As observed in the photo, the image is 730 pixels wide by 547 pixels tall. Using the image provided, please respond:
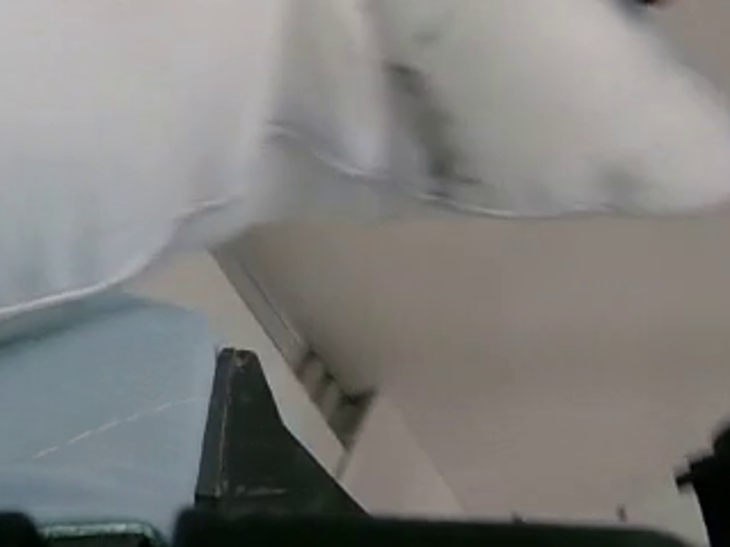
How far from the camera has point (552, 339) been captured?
0.836 m

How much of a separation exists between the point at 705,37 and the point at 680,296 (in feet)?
0.715

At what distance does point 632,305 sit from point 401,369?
0.222 metres

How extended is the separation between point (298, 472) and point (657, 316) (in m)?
0.751

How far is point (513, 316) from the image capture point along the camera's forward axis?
32.86 inches

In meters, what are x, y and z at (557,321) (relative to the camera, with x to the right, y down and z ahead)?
(0.167, 0.042, 0.826)

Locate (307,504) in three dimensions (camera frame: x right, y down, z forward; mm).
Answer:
(-5, 21, 82)

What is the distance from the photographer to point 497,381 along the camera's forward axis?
2.860 ft

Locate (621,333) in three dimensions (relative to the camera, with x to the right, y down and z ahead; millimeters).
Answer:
(219, 52, 815)

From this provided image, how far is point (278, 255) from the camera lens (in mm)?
864

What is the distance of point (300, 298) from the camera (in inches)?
34.61

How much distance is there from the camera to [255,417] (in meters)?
0.107

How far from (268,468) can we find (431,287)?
2.470 feet

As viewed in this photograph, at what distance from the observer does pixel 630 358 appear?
82.5cm

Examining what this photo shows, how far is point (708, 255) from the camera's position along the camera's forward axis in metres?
0.762

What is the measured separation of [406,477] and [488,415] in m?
0.100

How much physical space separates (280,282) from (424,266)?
5.64 inches

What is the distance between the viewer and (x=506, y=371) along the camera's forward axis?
0.863 metres
